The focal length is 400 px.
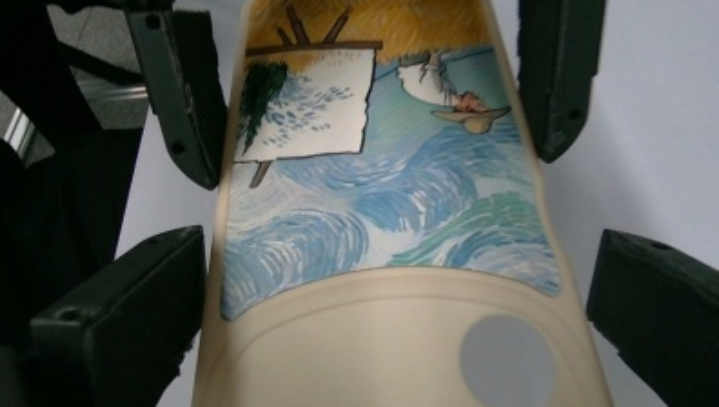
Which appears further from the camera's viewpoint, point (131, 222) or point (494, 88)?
point (131, 222)

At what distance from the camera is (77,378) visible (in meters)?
0.06

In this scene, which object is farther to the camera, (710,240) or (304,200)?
(710,240)

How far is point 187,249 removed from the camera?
77mm

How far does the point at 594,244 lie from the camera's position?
0.640 ft

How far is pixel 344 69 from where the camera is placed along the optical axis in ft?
0.38

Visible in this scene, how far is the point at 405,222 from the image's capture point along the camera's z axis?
0.10 meters

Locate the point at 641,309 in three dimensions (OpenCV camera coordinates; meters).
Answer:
(0.053, 0.020, 0.073)

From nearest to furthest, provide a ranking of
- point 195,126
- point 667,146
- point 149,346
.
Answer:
point 149,346 → point 195,126 → point 667,146

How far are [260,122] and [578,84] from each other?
8.1 centimetres

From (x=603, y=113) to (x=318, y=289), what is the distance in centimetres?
22.3

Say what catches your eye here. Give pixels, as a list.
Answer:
- case [382,353]

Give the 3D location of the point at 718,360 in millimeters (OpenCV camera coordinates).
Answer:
(55, 24, 61)

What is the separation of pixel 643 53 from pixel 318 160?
10.16 inches

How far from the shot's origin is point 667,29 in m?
0.26

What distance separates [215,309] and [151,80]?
0.05 m

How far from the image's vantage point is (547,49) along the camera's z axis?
0.275 feet

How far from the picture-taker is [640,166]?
21.5 cm
